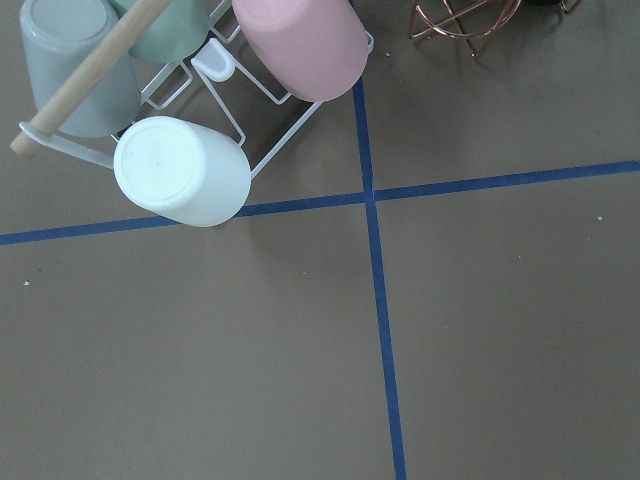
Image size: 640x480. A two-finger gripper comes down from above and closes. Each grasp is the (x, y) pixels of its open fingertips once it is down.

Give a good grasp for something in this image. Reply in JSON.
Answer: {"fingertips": [[164, 229], [206, 112]]}

